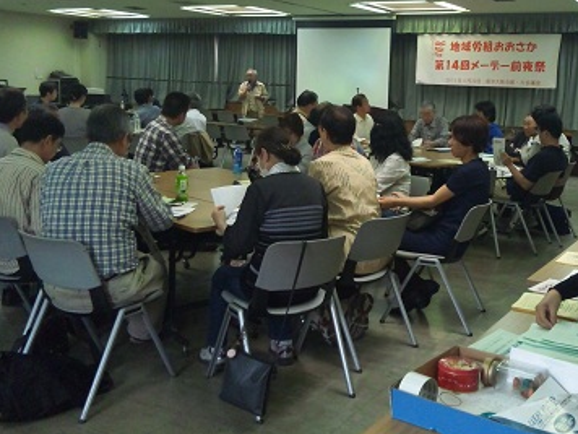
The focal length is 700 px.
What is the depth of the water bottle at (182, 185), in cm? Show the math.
Endpoints: (182, 164), (181, 202)
Real size ≈ 22.5 cm
Apparent size = √((182 - 181)² + (202 - 164)²) = 38 px
Depth = focal length · real size / apparent size = 700 · 22.5 / 38 = 414.5 cm
